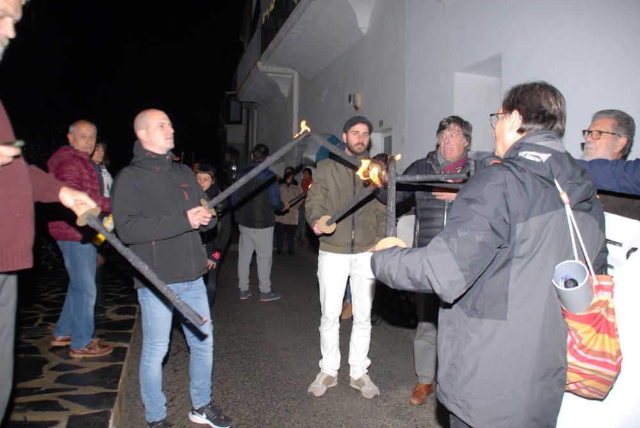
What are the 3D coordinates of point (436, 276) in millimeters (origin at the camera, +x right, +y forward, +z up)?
(457, 1737, -243)

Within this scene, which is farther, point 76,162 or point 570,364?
point 76,162

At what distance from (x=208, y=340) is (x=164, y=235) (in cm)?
87

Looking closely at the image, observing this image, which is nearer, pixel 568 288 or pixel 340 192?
pixel 568 288

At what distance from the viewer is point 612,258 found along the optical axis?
2244 millimetres

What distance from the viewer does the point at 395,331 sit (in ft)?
17.8

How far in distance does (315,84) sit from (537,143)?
1312 cm

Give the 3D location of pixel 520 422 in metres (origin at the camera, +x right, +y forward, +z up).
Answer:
(0.79, 1.76, -0.83)

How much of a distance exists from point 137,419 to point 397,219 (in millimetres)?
3429

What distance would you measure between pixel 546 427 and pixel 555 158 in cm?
110

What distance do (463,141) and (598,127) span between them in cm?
97

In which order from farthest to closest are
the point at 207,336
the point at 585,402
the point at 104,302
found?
the point at 104,302 → the point at 207,336 → the point at 585,402

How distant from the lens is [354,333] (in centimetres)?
379

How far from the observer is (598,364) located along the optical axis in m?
1.76

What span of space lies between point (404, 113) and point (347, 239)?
5.22 metres

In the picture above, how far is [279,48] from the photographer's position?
14.0 m

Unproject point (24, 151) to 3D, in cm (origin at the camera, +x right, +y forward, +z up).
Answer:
(-509, 766, 108)

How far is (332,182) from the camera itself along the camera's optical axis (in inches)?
151

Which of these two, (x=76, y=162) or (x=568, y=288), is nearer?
(x=568, y=288)

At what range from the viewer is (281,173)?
1670cm

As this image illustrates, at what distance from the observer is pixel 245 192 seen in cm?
689

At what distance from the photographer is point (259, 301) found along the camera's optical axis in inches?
269

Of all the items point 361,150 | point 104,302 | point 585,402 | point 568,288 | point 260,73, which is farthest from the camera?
point 260,73
